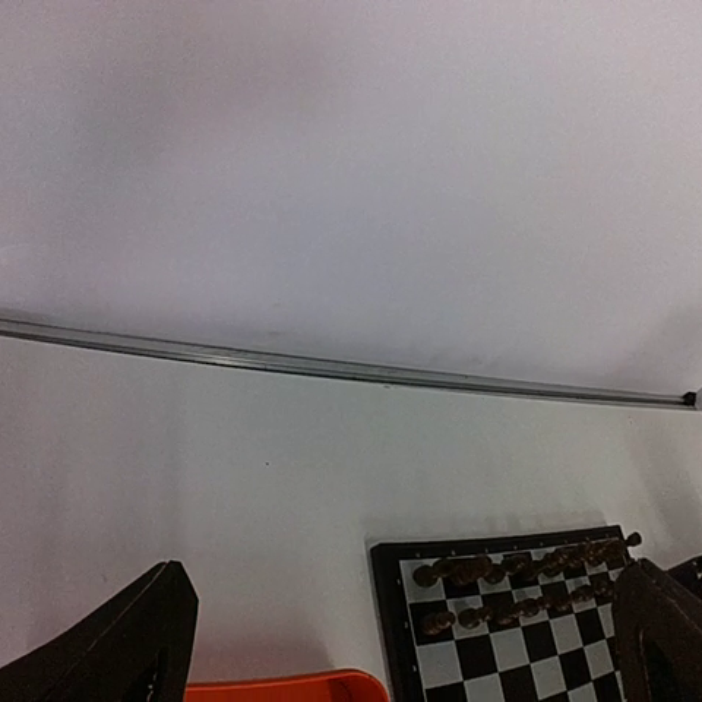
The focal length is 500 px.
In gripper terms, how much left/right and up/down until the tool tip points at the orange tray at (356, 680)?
2.7 centimetres left, 19.5 centimetres down

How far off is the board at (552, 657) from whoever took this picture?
About 33.3 centimetres

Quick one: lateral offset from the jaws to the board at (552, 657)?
11.9 centimetres right

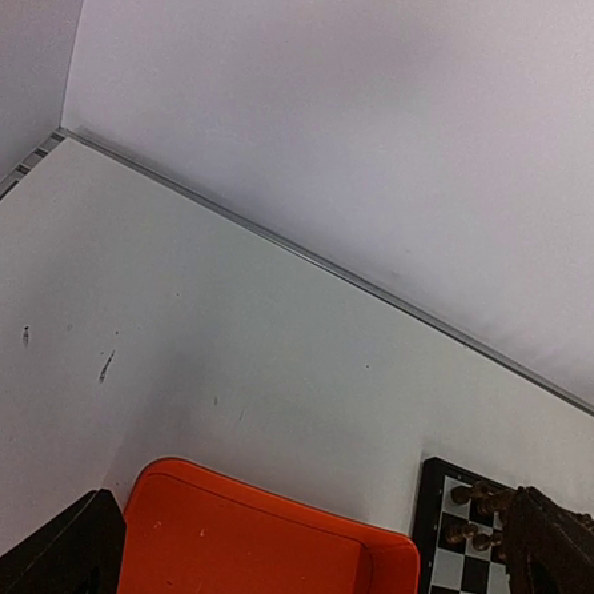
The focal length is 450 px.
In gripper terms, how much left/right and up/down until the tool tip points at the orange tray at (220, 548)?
6.0 centimetres left, 17.3 centimetres down

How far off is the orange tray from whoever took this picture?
About 25.7 centimetres

